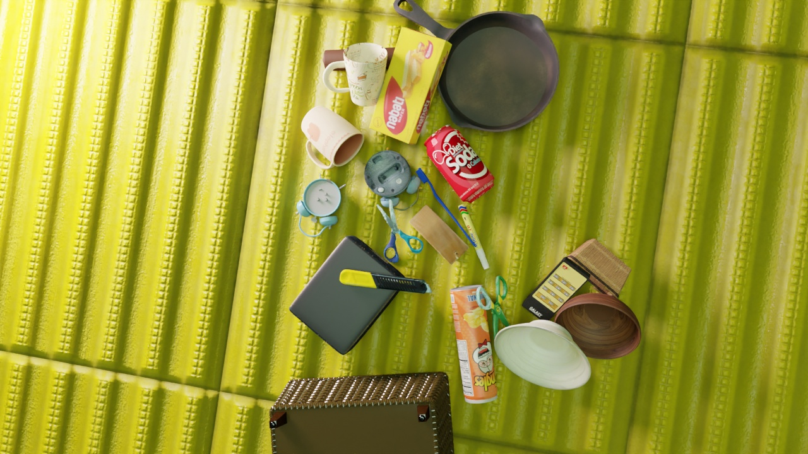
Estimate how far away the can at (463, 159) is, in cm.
109.3
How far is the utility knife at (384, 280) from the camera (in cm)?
105.9
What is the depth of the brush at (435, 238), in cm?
111.3
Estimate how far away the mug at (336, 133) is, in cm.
112.7
